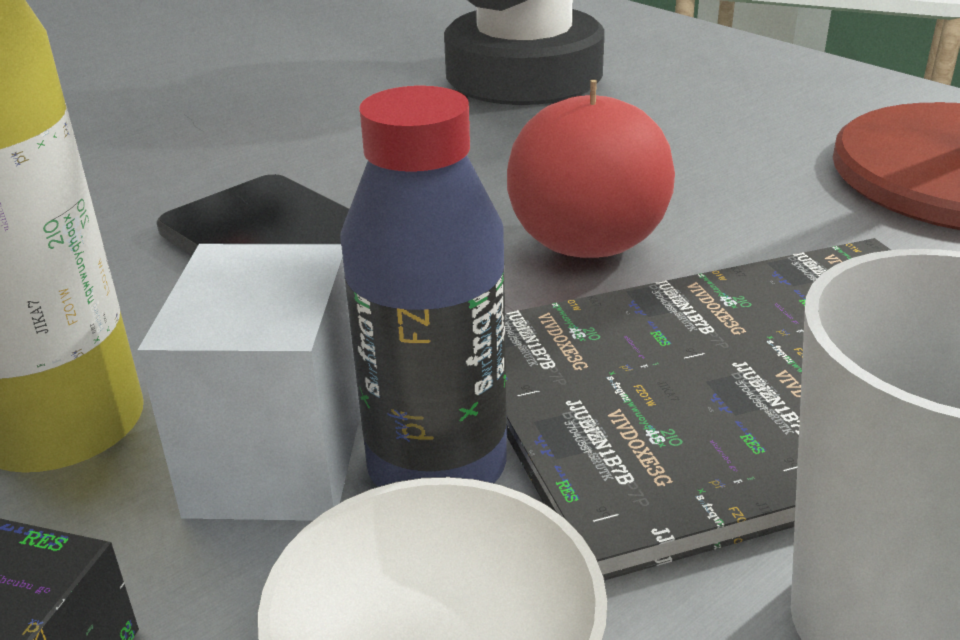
Give the depth of the block near (255, 381) relative to the camera. I need it in centimeters. Roughly is fine. Say it as you would aloud. Twenty-nine centimetres
Need depth of the bottle near (426, 294) from the camera. I need it in centimeters. Roughly is fine. Say it as you would aloud. Twenty-eight centimetres
distance from camera to the spot at pixel (936, 507) (centimeters)? Roughly is fine. Say it as you would aloud. Twenty-two centimetres
Tell me the distance from the viewpoint to the spot at pixel (417, 442). I need it in centimeters. Roughly is fine. Say it as you would aloud. Thirty-one centimetres
what depth is the spot at pixel (326, 499) at
I need it in centimeters. Roughly is fine. Say it as you would aloud. Thirty-one centimetres
How far is the spot at pixel (375, 384) from me, looking through this camera (centimeters)? Roughly is fine. Say it as you would aloud. Thirty centimetres
